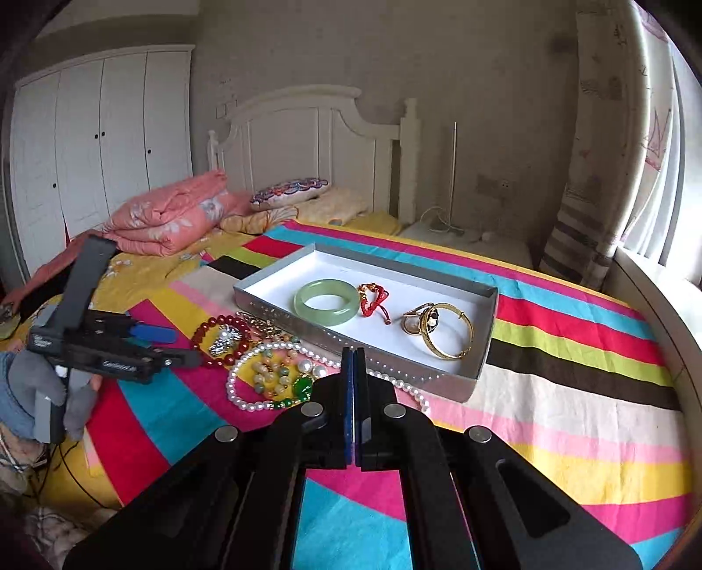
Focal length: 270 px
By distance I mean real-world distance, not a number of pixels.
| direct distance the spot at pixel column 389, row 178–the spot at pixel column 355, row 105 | 16.5 inches |
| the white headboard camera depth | 49.0 inches |
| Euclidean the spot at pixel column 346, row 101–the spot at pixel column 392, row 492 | 54.9 inches |
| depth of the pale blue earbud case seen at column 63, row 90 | not visible |
